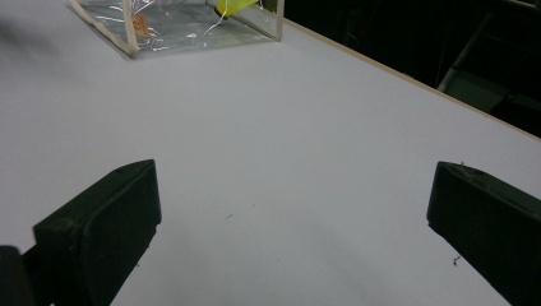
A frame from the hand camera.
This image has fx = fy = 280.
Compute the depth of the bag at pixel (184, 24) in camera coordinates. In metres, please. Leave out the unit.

0.437

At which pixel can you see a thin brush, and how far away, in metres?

No thin brush in view

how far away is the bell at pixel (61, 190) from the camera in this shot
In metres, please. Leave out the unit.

Bell not visible

